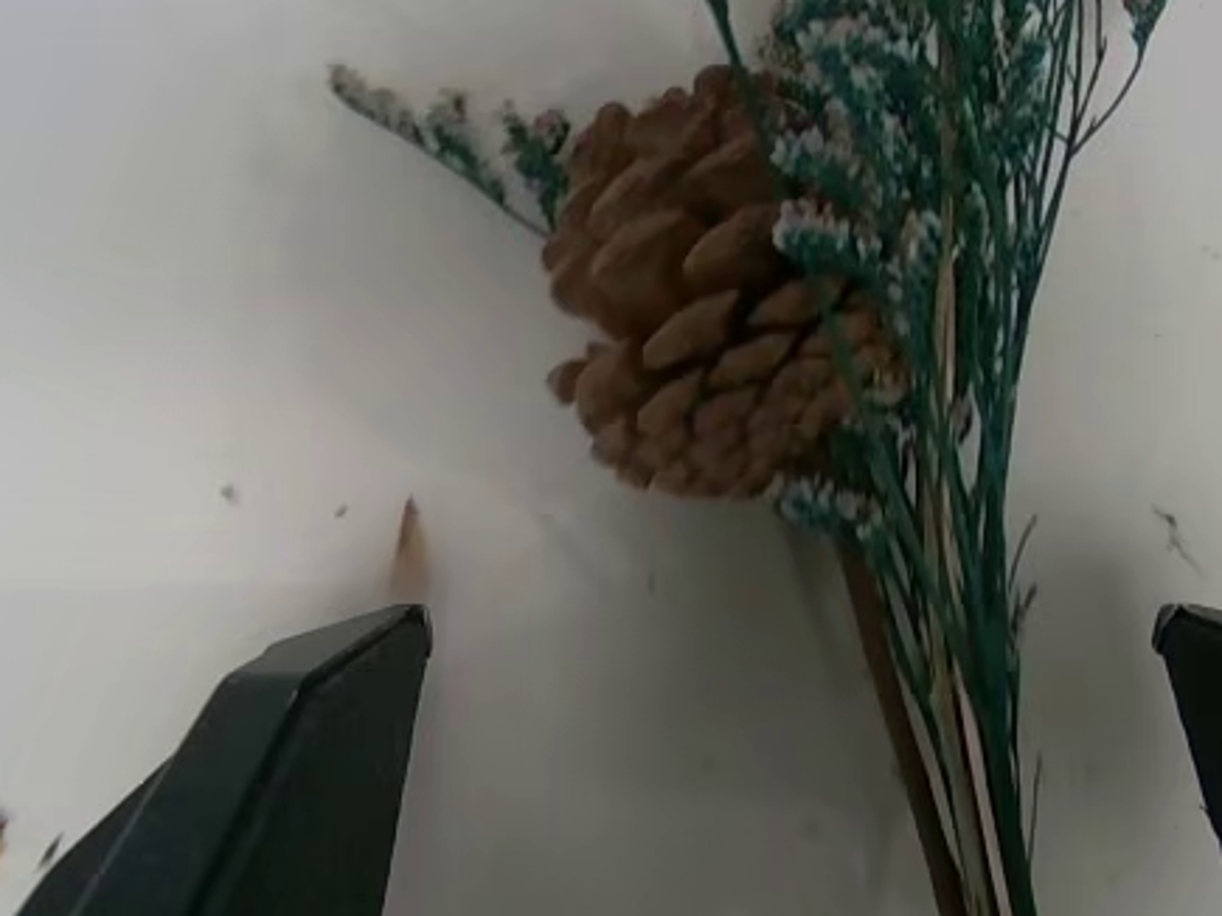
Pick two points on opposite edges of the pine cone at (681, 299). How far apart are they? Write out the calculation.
Actual span ≈ 2.4 cm
Endpoints: (549, 378), (771, 246)
Span in pixels = √((771 - 549)² + (378 - 246)²) = 258 px
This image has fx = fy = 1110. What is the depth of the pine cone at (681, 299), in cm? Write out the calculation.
Distance = focal length × actual span / span in pixels = 1110 × 2.4 / 258 = 10.3 cm
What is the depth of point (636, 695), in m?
0.113
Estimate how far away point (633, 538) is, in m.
0.117
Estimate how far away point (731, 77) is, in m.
0.106
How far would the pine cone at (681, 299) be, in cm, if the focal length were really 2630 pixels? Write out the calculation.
Distance = focal length × actual span / span in pixels = 2630 × 2.4 / 258 = 24.5 cm
